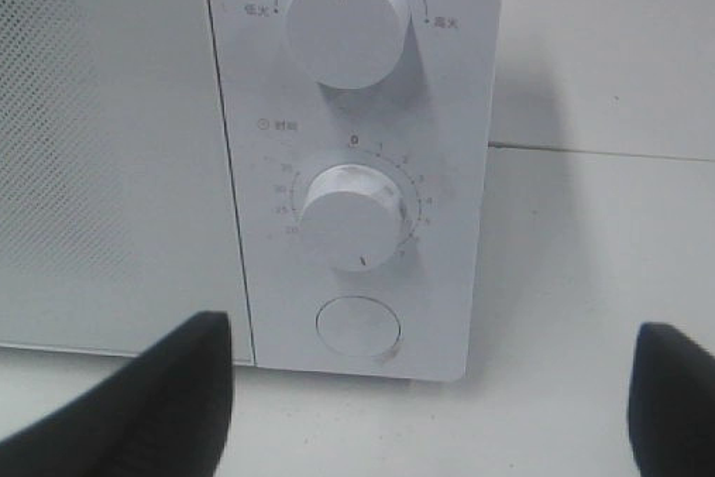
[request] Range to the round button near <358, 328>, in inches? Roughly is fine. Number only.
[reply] 12
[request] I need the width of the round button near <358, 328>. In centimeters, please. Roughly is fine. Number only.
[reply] 3
